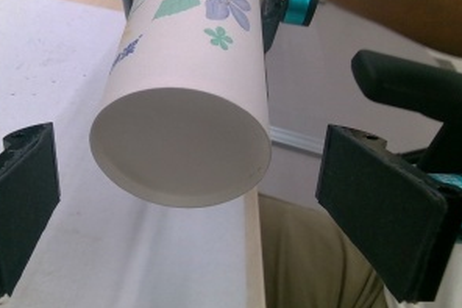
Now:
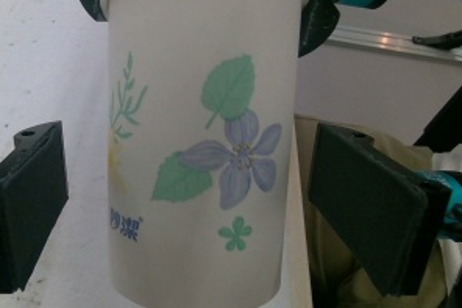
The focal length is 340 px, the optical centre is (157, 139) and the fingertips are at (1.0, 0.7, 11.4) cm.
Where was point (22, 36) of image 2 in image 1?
[24, 89]
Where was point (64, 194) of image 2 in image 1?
[56, 197]
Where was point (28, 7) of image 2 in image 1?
[34, 68]
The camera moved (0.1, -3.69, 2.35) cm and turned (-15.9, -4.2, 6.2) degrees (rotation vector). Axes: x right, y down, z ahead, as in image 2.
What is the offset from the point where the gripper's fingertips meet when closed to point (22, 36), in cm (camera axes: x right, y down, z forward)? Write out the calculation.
Same point in image 1: (24, 89)
Lens distortion: small
Without the rotation = (24, 89) rotated by (15.9, 4.2, -6.2) degrees = (33, 4)
Parallax in y = 4 - 36 = -32 px
Pixels from centre = 4 - 139 = -135 px
Depth = (focal length * move down - pixels from centre * move ahead) / parallax = (340 * (-3.69) - (-135) * 2.35) / (-32) = (-1254.6 - (-317.25)) / (-32) = -937.35 / (-32) = 29.3 cm
Right of the camera = (x - centre x) * depth / focal length = (22 - 157) * 29.3 / 340 = -11.6 cm
Down from the camera = (y - centre y) * depth / focal length = (36 - 139) * 29.3 / 340 = -8.9 cm
From the fingertips = (right, down, depth) - fingertips = (-11.6, -8.9, 29.3) - (1.0, 0.7, 11.4) = (-12.6, -9.6, 17.9) cm
Would closing now pinch that exact spot? no
